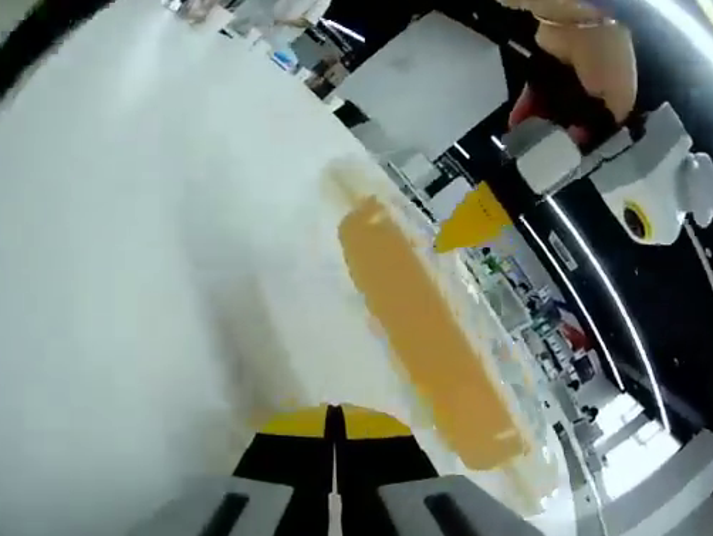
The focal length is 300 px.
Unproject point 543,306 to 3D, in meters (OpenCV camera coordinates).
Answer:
(3.213, 0.630, 4.410)

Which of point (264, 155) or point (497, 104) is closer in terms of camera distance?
point (264, 155)

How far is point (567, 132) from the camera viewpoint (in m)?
0.116

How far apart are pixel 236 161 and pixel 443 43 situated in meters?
3.492

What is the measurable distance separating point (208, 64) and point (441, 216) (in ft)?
7.961

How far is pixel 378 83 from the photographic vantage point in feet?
9.371

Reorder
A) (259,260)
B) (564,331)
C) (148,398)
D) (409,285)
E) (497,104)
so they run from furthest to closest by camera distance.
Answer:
(564,331)
(497,104)
(259,260)
(409,285)
(148,398)

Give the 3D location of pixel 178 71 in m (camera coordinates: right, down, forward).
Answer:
(-0.202, -0.232, 0.248)

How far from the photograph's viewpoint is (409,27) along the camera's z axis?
8.938ft

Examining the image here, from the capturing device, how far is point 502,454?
0.296 feet

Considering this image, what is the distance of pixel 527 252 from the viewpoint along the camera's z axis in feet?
15.256

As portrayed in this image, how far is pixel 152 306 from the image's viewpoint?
9.7 centimetres

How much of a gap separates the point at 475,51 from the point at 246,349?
11.451ft

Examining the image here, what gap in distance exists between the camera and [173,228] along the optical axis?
130mm

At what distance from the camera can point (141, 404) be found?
0.232ft

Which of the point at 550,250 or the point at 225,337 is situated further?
the point at 550,250

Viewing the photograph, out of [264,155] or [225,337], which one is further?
[264,155]

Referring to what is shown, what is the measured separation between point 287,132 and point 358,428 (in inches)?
17.00

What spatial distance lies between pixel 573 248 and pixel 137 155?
5.367 metres

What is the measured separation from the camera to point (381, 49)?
2887 millimetres

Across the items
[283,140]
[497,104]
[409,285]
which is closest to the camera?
[409,285]

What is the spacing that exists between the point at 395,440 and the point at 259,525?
2.03 inches

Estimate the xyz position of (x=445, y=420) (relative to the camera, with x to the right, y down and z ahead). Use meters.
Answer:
(0.034, 0.056, 0.098)
